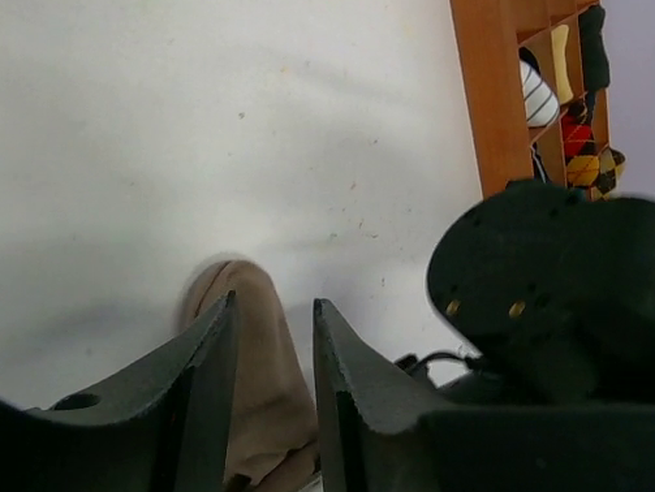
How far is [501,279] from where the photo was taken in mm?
154

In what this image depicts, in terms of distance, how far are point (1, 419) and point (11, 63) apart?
0.199 m

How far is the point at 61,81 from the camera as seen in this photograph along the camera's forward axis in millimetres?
202

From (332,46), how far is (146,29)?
0.439 ft

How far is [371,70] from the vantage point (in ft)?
1.177

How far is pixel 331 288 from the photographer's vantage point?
0.340 meters

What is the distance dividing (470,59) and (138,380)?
43.6 cm

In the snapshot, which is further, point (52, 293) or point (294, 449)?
point (294, 449)

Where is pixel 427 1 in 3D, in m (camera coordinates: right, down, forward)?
(0.080, -0.195, 0.410)

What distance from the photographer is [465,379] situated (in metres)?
0.227

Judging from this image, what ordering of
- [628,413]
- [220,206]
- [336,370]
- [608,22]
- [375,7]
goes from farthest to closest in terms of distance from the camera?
[608,22] > [375,7] > [220,206] > [336,370] > [628,413]

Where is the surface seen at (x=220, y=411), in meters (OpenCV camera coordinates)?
(-0.024, 0.037, 0.112)

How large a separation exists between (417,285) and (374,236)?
7.3 cm

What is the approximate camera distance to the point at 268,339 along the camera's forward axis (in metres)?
0.282

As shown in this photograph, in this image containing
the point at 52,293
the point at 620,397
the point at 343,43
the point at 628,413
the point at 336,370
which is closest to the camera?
the point at 628,413

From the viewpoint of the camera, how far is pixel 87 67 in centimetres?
20.9

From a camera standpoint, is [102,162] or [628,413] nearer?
[628,413]

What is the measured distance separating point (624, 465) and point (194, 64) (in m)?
0.255

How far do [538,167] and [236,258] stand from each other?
0.339 m

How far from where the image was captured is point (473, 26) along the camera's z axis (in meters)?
0.433

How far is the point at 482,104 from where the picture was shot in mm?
460

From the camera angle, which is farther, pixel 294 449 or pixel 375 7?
pixel 375 7

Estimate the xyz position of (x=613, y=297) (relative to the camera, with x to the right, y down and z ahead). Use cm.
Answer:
(7.0, 1.3, 12.9)
